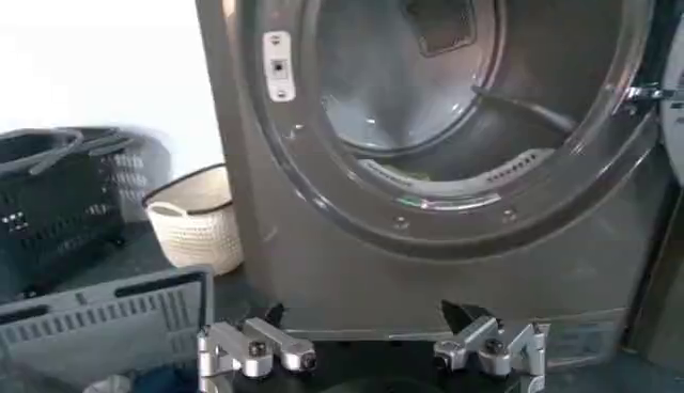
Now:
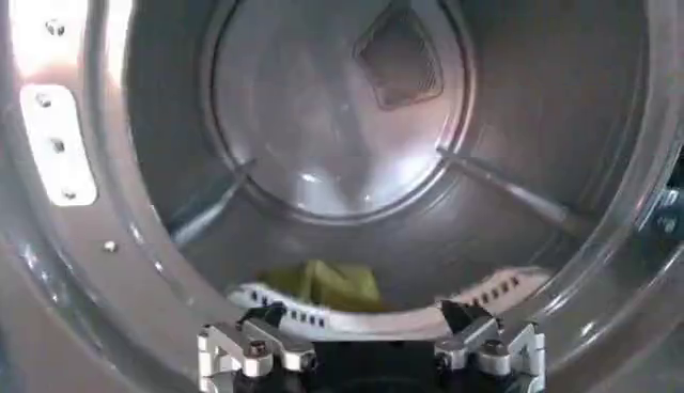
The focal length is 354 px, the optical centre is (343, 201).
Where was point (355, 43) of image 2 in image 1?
out of view
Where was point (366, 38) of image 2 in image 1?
out of view
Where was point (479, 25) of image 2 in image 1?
out of view
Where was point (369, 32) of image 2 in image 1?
out of view
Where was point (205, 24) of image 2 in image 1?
out of view
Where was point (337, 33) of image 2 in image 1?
out of view
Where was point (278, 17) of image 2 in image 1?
out of view
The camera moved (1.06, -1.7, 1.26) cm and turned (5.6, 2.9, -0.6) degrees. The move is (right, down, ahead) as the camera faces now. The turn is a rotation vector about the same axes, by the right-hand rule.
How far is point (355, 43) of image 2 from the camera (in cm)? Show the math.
Same point in image 1: out of view, so can't triangulate
Depth ~ 84.6 cm
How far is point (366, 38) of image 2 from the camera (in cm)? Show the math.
Same point in image 1: out of view, so can't triangulate
Depth ~ 84.2 cm
